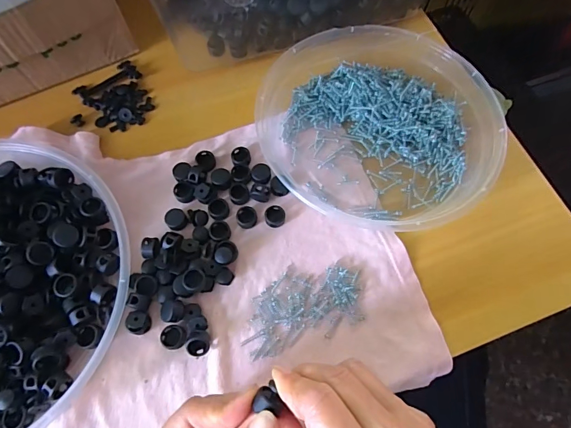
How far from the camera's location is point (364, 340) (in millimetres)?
283

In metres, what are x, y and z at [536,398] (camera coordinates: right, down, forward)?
(0.501, 0.370, 0.756)

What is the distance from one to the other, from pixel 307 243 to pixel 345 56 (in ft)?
0.630

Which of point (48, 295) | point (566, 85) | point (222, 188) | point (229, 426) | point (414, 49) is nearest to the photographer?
point (229, 426)

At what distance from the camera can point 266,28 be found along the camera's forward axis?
357 mm

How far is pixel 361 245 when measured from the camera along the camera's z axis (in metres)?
0.311

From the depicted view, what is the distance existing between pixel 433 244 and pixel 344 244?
73mm

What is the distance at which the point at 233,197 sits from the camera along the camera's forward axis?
1.057 ft

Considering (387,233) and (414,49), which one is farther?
(414,49)

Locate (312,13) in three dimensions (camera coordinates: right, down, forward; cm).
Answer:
(2.6, -18.8, 35.5)

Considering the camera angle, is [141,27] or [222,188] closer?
[222,188]

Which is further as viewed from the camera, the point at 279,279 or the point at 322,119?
the point at 322,119

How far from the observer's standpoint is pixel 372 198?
12.78 inches

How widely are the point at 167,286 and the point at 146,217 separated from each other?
0.067 meters

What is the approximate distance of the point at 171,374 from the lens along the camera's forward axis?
0.275 meters

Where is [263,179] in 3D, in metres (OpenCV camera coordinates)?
(-0.019, -0.030, 0.328)

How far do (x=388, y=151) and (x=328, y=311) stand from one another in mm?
152

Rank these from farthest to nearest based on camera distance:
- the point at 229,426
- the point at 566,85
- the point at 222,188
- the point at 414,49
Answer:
the point at 566,85
the point at 414,49
the point at 222,188
the point at 229,426

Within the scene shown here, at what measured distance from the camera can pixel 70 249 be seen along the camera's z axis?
0.947ft

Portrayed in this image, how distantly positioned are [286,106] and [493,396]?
746 mm

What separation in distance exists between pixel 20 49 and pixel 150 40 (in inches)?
4.78

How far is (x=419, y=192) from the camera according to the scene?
33.0cm

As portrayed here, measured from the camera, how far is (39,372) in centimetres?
25.7
